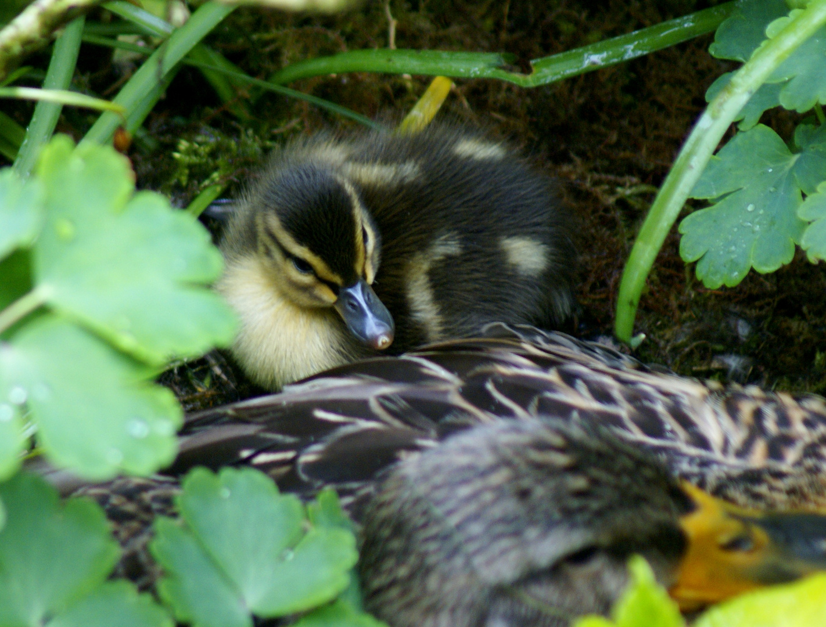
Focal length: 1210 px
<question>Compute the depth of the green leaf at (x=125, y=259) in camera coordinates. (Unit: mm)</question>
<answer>about 207 millimetres</answer>
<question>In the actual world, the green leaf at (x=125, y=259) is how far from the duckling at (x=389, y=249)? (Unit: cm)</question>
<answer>about 14.4 centimetres</answer>
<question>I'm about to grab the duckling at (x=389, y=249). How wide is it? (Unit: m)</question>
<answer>about 0.062 metres</answer>
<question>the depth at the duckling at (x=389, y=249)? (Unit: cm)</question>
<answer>about 34.5 centimetres</answer>
